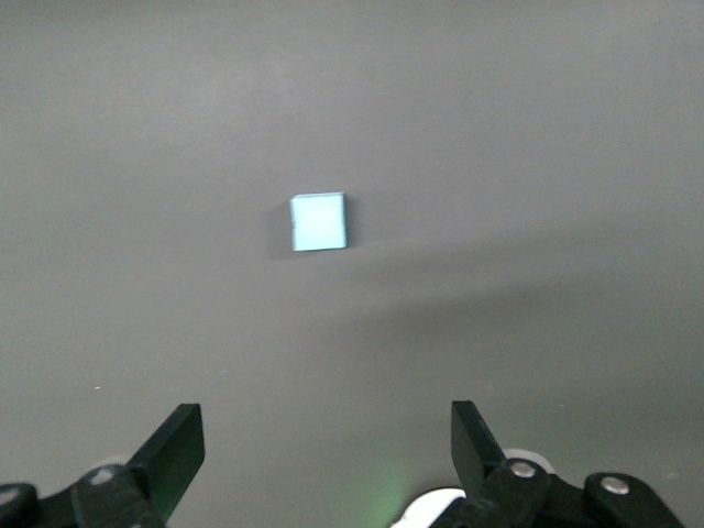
> The blue block seen at (318, 222) — depth, in millimeters?
501 mm
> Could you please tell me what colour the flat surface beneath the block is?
The surface is grey.
> From this vantage point, how far off is the spot at (587, 185), in millimeters?
554 mm
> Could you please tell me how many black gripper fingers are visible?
Two fingers.
> How far from the camera would you say the spot at (370, 132) is, in millimeters?
533 mm
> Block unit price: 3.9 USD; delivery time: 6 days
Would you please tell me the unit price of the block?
The unit price of the block is 3.9 USD.
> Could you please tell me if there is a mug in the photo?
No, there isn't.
